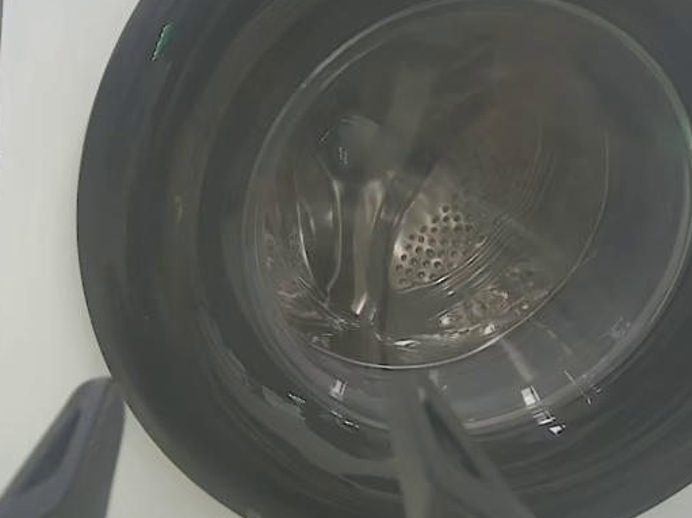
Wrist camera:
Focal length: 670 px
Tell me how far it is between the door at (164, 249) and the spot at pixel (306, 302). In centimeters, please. 12.3
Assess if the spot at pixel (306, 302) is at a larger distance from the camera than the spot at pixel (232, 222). Yep
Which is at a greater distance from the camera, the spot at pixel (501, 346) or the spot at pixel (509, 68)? spot at pixel (501, 346)
